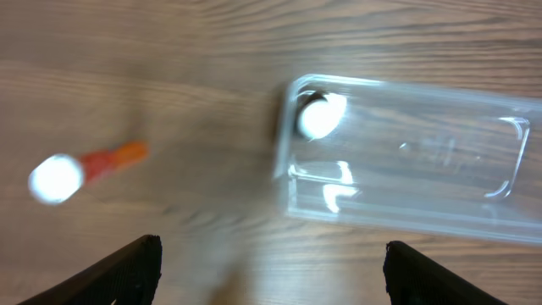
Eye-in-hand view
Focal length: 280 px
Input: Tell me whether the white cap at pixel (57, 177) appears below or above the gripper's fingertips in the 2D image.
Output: Above
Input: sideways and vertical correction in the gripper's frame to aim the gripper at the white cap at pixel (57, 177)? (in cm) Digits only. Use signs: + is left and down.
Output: +17.6, +4.4
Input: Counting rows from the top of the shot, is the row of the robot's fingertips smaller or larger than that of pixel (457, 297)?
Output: Smaller
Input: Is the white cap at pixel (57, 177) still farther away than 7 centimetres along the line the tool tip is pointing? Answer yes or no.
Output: Yes
